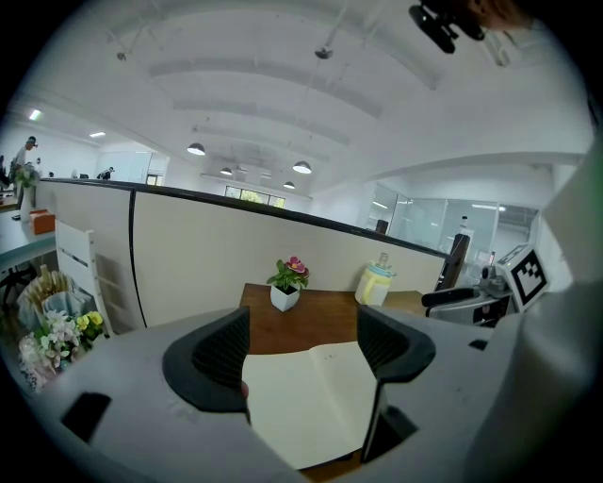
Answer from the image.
depth from camera for the point at (x=426, y=237)
In millimetres, please. Reply in plain English. Answer: Roughly 2986mm.
By what amount is the point at (x=208, y=208) deeper than the point at (x=244, y=319) (millimetres)? Reply in plain English. Answer: Roughly 327mm farther from the camera.
When you look at this photo, can you tell me which of the two, the point at (x=258, y=151) or the point at (x=340, y=339), is positioned farther away from the camera that took it? Reply in plain English. Answer: The more distant is the point at (x=258, y=151).
From where this photo was taken, how far away is the point at (x=342, y=366) (millimetres)? Reply in plain English. Answer: 225mm or so.
Depth of the point at (x=236, y=114) from the viewer (millimetres)? Reply in plain English. Answer: The point at (x=236, y=114) sits about 2860mm away.
